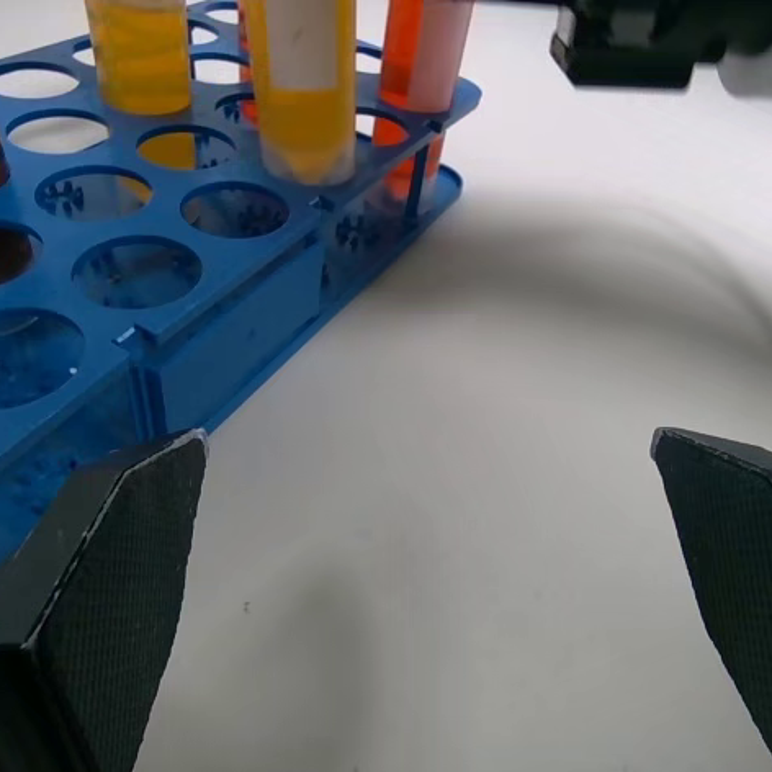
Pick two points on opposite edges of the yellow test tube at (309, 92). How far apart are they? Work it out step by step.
Actual size ≈ 2.6 cm
Edges: (255, 92), (354, 92)
Apparent size = 354 − 255 = 99 px
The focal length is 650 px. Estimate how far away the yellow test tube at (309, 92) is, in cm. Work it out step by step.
Depth = focal length × actual size ÷ apparent size = 650 × 2.6 ÷ 99 = 17.1 cm
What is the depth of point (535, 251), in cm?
25.7
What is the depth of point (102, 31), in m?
0.19
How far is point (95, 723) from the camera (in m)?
0.06
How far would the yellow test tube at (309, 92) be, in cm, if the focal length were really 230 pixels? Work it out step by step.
Depth = focal length × actual size ÷ apparent size = 230 × 2.6 ÷ 99 = 6.0 cm
